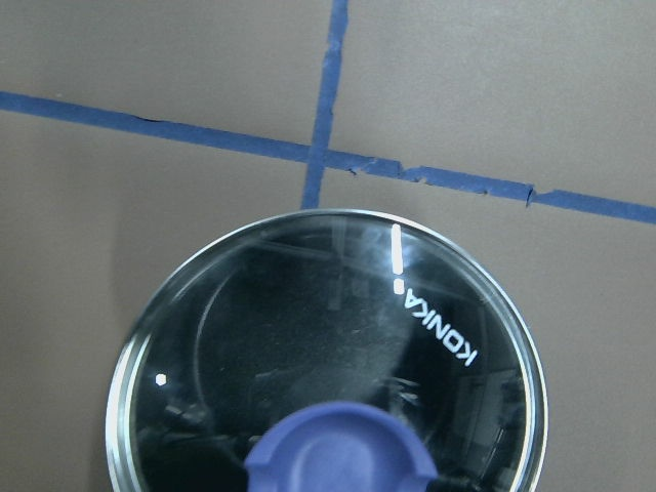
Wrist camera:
the surface at (50, 376) distance to camera = 273mm.
the surface at (220, 202) depth from viewpoint = 271mm.
lens-to-surface at (233, 15) distance = 265mm.
camera depth of the surface at (9, 115) = 262mm.
range to the surface at (32, 419) = 274mm.
the surface at (173, 247) distance from viewpoint = 271mm.
the surface at (597, 229) range from camera = 283mm.
